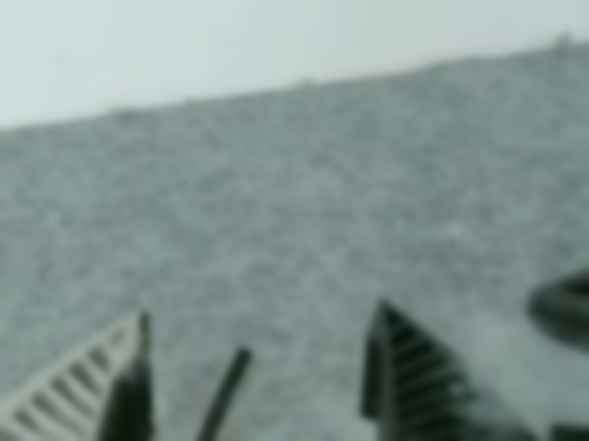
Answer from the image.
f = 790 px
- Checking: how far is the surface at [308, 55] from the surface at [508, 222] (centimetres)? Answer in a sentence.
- Going straight from the surface at [308, 55] to the surface at [508, 222] covers 17.9 centimeters.
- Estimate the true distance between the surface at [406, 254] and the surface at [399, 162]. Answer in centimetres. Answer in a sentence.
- In the real scene, the surface at [406, 254] and the surface at [399, 162] are separated by 7.9 centimeters, point to point.
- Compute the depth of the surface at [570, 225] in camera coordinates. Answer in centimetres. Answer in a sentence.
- The distance from the camera to the surface at [570, 225] is 38.7 centimeters.
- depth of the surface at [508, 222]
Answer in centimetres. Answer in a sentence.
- The estimated depth of the surface at [508, 222] from the camera is 38.8 centimeters.
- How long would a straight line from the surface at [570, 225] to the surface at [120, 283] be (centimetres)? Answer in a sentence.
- The surface at [120, 283] lies at a distance from the surface at [570, 225] of about 21.2 centimeters.
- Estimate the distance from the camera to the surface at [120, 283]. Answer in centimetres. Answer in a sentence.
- The surface at [120, 283] is at a depth of 34.0 centimeters.
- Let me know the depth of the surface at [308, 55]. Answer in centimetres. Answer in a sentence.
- Measured from the camera, the surface at [308, 55] is 49.9 centimeters away.
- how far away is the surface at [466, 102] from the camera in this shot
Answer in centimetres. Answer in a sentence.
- Looking through the camera, the surface at [466, 102] is about 48.9 centimeters away.
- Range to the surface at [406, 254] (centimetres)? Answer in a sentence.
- The surface at [406, 254] lies at roughly 36.5 centimeters from the camera.
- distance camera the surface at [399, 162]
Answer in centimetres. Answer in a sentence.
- The surface at [399, 162] has a depth from the camera of 42.8 centimeters.
